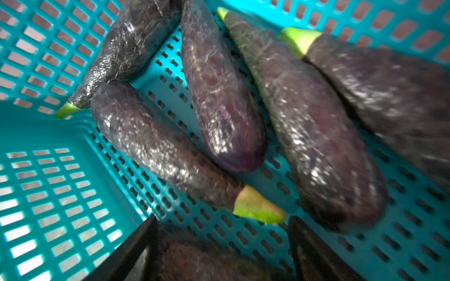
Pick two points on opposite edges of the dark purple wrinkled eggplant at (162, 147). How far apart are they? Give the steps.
Physical size ≈ 13.8 cm
Opposite edges: (95, 92), (245, 216)
Size in the image = sqrt((245 - 95)^2 + (216 - 92)^2) = 195 px
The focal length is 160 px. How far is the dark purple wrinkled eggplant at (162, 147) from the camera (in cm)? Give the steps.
Depth = focal length * physical size / size in the image = 160 * 13.8 / 195 = 11.3 cm
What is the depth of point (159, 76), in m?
0.152
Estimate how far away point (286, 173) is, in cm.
11.1
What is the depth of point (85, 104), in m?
0.147
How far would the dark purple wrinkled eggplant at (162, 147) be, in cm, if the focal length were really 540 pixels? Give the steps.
Depth = focal length * physical size / size in the image = 540 * 13.8 / 195 = 38.2 cm
